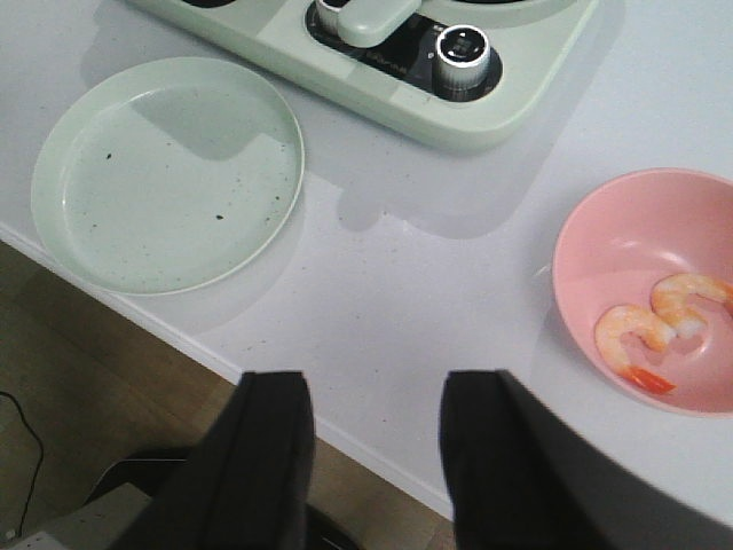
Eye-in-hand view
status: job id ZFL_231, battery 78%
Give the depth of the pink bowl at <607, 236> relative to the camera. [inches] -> 13.4
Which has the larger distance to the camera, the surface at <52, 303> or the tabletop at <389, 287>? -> surface at <52, 303>
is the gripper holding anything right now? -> No, nothing
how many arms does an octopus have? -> An octopus has eight arms.
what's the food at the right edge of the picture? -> Shrimp
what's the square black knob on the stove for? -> The knob in view is round and silver with a black top, not square.
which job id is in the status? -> The job id is ZFL_231.
